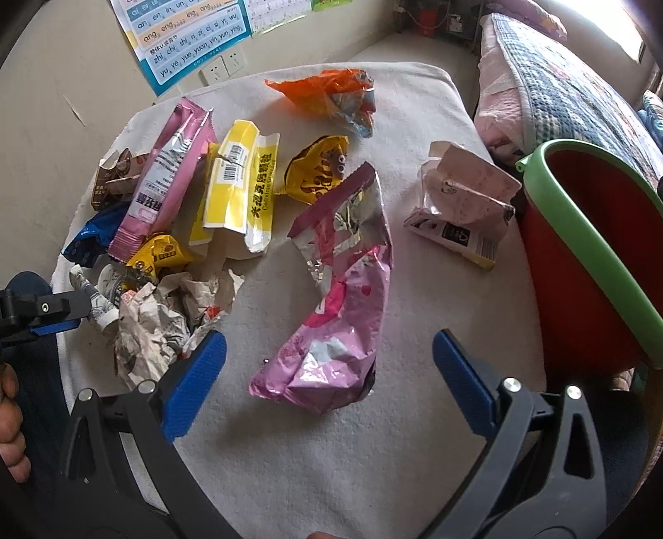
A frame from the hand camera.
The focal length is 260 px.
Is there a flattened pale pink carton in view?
Yes
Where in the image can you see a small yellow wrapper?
<160, 255>
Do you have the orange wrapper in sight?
Yes
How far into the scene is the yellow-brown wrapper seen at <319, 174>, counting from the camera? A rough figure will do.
The yellow-brown wrapper seen at <319, 174> is at a depth of 184 millimetres.
